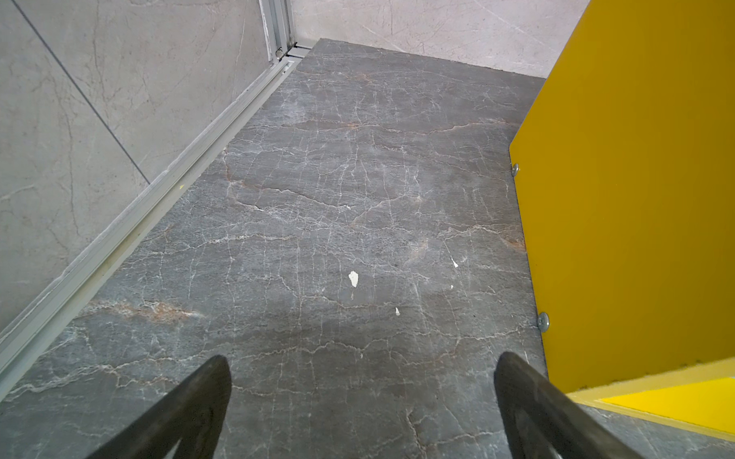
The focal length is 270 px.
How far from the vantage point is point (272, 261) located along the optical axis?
184 mm

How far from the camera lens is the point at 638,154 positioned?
0.120 metres

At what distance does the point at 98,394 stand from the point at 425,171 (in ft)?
0.820

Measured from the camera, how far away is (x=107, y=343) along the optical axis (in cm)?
14.9

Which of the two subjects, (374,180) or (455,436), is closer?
(455,436)

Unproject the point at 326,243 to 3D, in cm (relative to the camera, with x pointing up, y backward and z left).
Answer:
(-0.9, -19.4, 3.0)

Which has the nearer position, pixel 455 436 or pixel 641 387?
pixel 641 387

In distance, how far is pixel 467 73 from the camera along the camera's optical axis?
13.53 inches

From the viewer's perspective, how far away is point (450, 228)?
207 millimetres

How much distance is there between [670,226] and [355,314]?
0.145 meters

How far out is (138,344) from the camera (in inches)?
5.91

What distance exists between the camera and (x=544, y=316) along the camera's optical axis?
0.165m

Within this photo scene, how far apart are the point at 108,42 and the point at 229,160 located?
12.4 centimetres

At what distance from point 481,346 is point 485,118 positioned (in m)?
0.227

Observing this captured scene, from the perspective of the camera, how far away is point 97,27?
200 mm

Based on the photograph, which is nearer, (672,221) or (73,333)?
(672,221)

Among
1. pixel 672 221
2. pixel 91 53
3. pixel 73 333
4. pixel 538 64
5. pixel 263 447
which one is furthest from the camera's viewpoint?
pixel 538 64

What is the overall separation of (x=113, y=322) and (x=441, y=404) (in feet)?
0.623

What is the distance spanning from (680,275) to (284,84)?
1.124ft

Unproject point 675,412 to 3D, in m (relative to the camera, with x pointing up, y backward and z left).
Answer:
(-0.084, -0.138, -0.151)

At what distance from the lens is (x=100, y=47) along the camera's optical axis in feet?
0.673

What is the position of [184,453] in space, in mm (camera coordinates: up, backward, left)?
(-60, -79, 53)

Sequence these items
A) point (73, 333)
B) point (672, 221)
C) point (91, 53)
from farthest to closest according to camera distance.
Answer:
point (91, 53), point (73, 333), point (672, 221)
